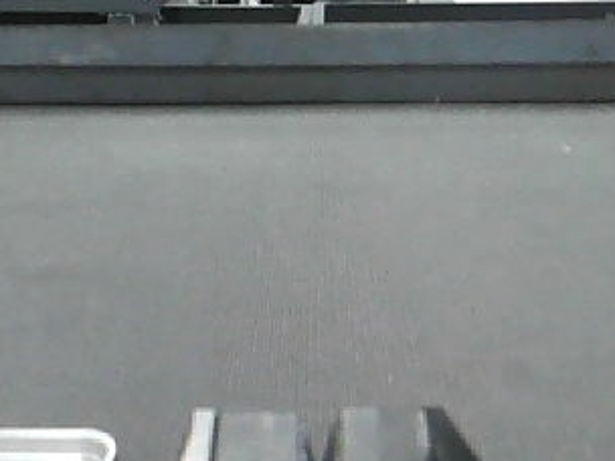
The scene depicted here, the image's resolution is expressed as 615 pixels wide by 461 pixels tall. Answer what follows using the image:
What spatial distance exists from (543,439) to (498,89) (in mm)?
618

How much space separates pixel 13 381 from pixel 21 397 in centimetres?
1.8

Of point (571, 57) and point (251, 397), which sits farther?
point (571, 57)

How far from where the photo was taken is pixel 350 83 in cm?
100.1

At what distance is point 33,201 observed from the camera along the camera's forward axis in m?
0.742

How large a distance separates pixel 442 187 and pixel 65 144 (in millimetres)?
345

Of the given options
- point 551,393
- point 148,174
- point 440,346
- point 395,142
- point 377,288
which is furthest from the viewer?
point 395,142

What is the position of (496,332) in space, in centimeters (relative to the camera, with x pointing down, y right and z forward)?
(5.5, 10.1, 53.1)

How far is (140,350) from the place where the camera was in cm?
52.0

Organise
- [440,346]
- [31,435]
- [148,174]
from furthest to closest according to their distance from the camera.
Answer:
[148,174], [440,346], [31,435]

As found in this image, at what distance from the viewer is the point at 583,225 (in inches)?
26.89

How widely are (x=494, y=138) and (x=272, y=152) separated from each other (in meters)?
0.200

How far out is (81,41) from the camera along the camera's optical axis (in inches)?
39.39

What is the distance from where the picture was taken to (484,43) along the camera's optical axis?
3.227ft

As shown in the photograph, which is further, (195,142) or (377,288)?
(195,142)

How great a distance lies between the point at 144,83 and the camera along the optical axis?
1010 mm

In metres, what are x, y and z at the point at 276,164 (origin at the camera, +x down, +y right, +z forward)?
(-0.054, -0.026, 0.819)

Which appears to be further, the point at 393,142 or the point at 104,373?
the point at 393,142

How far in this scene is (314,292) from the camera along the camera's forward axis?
586 millimetres

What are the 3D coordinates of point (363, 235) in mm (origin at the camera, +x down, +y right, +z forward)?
(3, 38, 669)

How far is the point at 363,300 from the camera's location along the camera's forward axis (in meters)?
0.573

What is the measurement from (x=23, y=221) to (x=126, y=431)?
0.971 feet

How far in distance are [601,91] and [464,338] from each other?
55.2 cm
